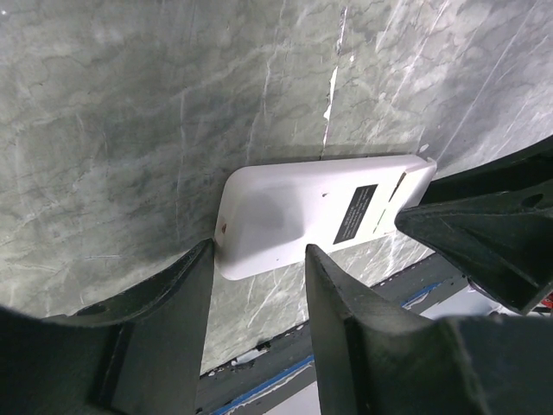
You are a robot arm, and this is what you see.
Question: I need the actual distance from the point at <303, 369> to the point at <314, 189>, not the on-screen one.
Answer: roughly 21.9 centimeters

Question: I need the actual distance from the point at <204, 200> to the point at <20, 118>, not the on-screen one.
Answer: roughly 6.8 centimeters

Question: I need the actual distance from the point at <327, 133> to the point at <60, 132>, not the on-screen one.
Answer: roughly 10.8 centimeters

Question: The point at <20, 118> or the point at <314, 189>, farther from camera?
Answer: The point at <314, 189>, by depth.

